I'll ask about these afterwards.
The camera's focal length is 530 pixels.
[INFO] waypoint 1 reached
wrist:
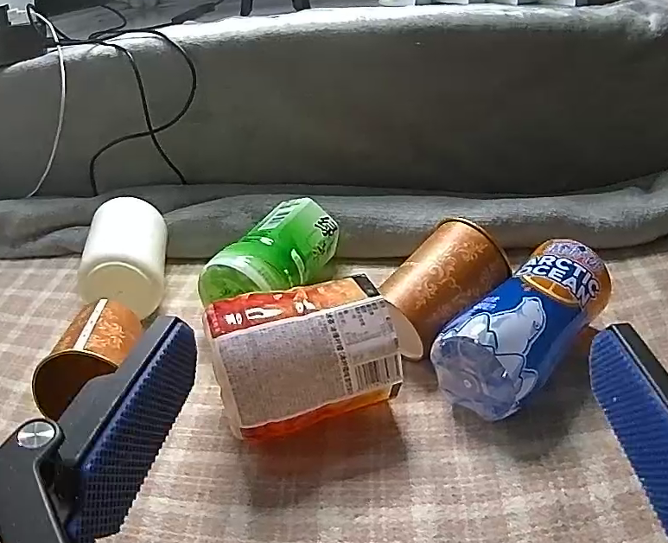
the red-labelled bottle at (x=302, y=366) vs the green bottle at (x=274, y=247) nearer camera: The red-labelled bottle
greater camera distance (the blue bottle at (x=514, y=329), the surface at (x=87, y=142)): The surface at (x=87, y=142)
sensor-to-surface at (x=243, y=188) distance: 48cm
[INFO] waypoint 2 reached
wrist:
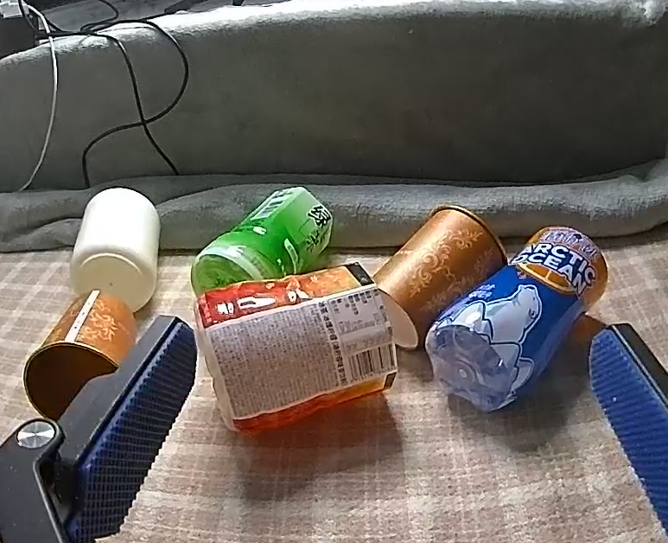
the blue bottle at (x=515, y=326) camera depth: 26cm
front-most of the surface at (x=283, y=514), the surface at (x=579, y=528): The surface at (x=579, y=528)
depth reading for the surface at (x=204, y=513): 25cm
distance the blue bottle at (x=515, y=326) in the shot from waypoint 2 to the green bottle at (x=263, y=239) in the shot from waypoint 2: 18cm
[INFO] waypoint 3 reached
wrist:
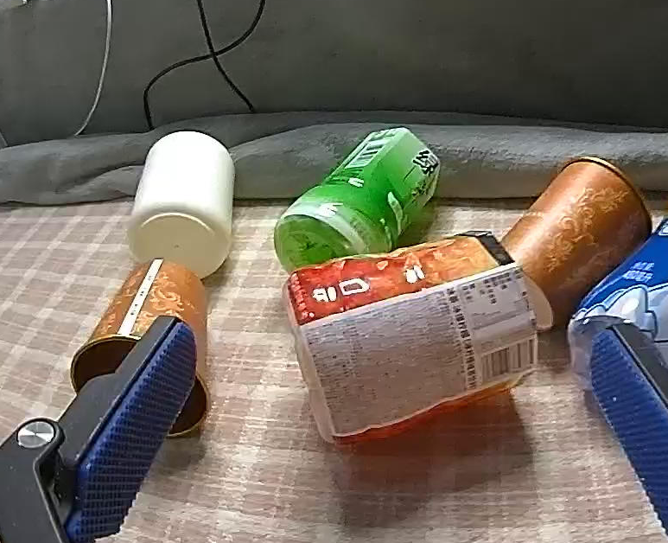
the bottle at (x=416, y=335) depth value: 20cm
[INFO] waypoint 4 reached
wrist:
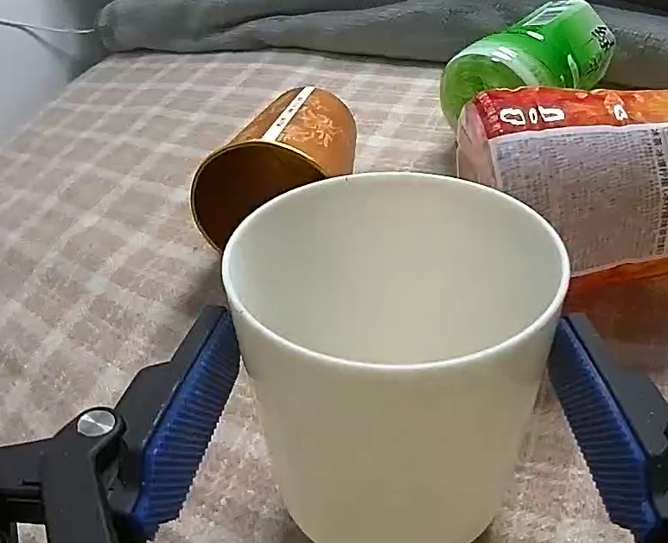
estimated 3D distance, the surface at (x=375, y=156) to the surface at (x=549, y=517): 21cm
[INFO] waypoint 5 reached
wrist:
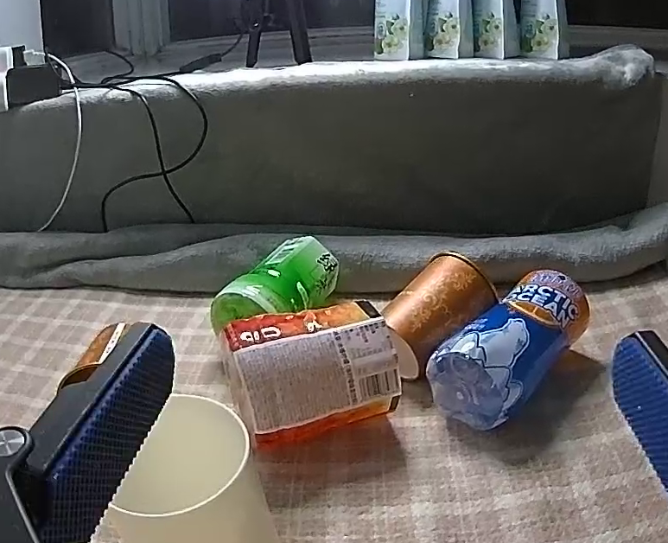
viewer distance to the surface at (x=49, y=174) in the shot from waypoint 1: 51cm
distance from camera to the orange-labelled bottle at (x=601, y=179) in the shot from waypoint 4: 15cm
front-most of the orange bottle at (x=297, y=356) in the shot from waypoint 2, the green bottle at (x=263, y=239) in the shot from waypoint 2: The orange bottle
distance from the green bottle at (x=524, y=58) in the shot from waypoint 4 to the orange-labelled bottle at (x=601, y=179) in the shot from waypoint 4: 11cm
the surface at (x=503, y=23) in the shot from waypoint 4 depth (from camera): 32cm
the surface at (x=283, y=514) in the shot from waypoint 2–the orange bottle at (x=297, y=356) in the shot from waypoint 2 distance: 8cm
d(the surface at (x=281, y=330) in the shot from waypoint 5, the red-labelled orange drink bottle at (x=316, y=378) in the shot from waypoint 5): 3cm
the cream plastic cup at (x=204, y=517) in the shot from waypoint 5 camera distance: 18cm
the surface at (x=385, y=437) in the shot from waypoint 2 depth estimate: 28cm
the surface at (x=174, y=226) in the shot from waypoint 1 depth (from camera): 46cm
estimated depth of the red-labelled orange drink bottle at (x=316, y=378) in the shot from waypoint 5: 29cm
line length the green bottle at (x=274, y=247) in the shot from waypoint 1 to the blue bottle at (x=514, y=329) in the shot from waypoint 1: 18cm
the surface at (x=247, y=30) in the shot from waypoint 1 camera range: 42cm
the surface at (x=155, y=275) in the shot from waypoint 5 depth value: 50cm
